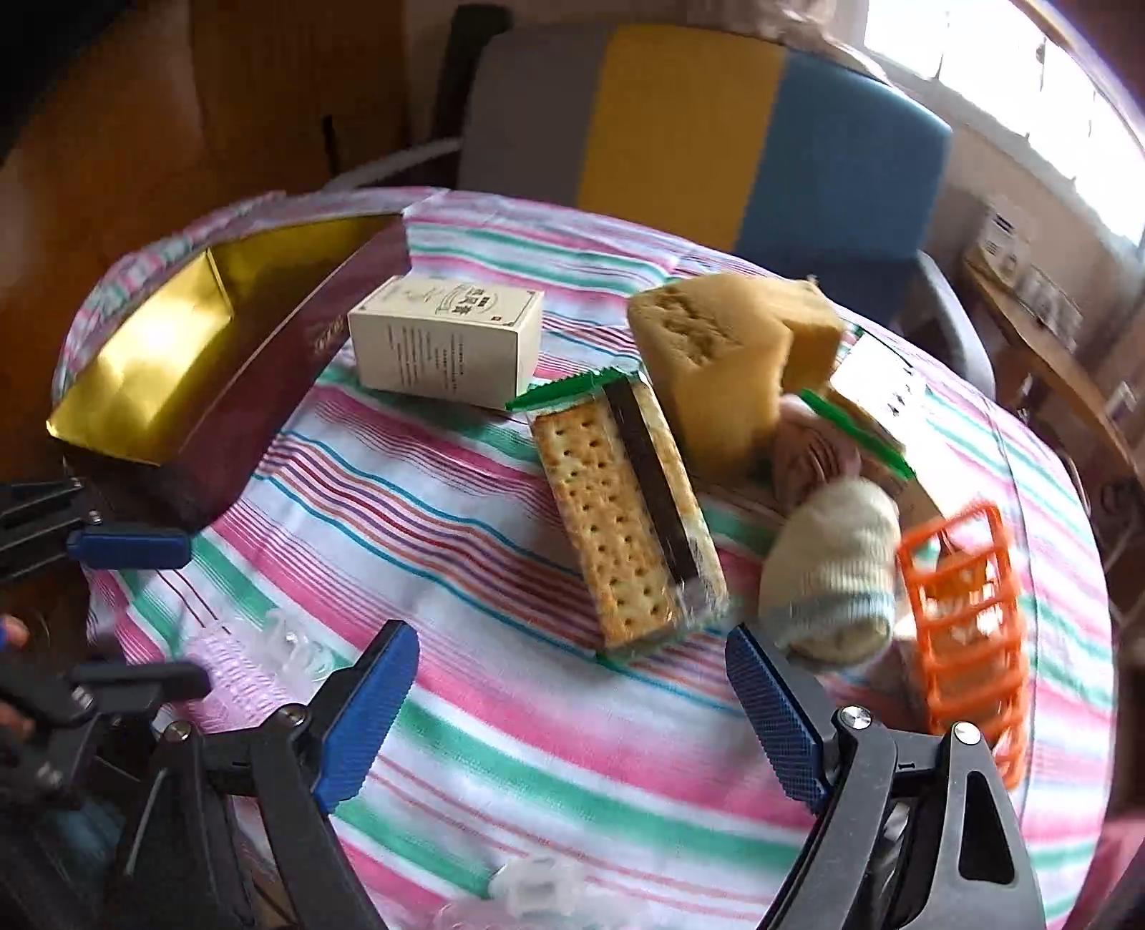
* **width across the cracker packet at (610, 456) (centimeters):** 4.6
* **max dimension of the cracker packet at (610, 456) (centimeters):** 10.1
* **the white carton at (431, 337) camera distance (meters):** 0.197
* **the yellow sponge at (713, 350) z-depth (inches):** 6.3
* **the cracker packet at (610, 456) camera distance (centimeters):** 15.0
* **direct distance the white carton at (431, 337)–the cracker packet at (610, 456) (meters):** 0.114
